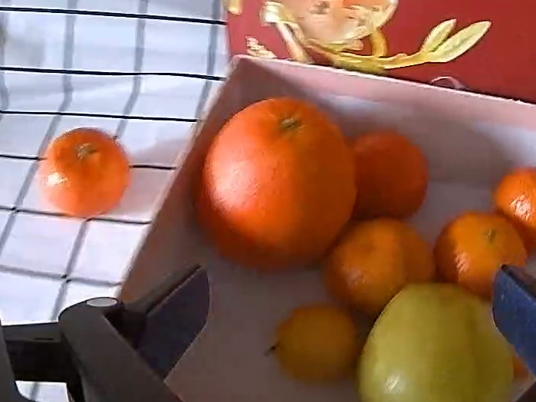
> After img = np.flipud(img), which side of the big orange at (x=277, y=181) is the yellow-green fruit at (x=431, y=369) on, left or right?
[A] left
[B] right
[B]
> If the wrist turned the camera away from the yellow-green fruit at (x=431, y=369), would it be turning right or left?
[A] right
[B] left
[B]
